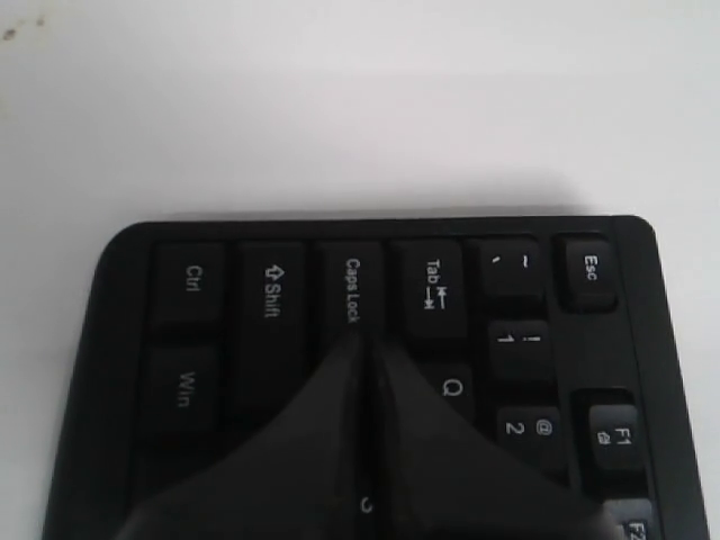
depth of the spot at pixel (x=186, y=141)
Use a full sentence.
The depth of the spot at pixel (x=186, y=141) is 16.2 centimeters.
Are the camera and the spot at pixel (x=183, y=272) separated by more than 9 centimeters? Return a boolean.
True
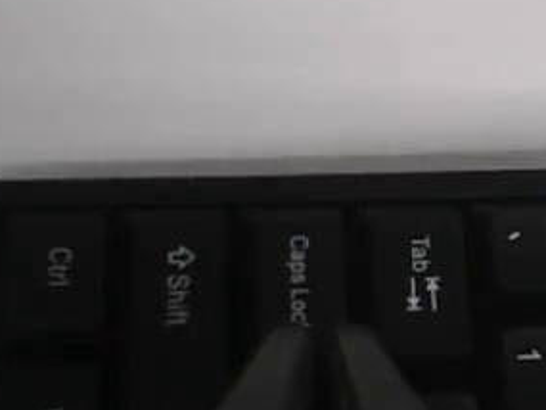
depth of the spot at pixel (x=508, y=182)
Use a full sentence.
The depth of the spot at pixel (x=508, y=182) is 15.7 centimeters.
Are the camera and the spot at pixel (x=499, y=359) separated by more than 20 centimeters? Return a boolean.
False
